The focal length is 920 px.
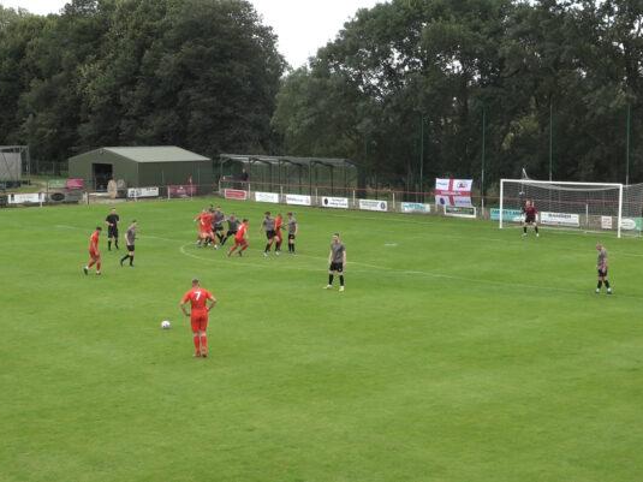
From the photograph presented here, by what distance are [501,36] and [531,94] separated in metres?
4.88

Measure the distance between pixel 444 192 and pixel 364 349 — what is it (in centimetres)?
3931

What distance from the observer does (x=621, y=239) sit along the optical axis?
46.8 metres

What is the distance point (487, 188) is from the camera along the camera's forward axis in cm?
6584

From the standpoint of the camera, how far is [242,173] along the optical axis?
7814 centimetres

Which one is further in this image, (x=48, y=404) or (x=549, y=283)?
(x=549, y=283)

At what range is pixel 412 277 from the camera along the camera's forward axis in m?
34.7

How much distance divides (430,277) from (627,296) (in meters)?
7.39

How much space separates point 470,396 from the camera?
60.1 feet

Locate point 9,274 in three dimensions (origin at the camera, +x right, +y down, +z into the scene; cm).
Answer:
(-1176, 127, 3458)

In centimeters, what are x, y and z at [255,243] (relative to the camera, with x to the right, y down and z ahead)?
(-326, 12, 4545)

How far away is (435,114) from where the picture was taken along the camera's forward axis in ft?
225

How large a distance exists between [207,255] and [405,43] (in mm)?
34652

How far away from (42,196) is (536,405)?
56363mm

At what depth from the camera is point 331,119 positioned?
7134 cm

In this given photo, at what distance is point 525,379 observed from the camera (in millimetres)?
19595

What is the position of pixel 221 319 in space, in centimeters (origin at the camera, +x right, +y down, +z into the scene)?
(-282, 221, 2606)

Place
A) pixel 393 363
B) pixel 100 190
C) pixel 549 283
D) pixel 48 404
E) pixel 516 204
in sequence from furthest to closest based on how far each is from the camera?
pixel 100 190, pixel 516 204, pixel 549 283, pixel 393 363, pixel 48 404

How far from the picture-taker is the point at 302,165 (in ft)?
237

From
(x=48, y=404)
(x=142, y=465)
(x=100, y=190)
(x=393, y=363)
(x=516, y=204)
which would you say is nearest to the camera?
(x=142, y=465)

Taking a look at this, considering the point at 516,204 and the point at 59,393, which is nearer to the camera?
the point at 59,393

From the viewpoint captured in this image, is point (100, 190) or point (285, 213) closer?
point (285, 213)

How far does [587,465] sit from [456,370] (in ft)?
19.4
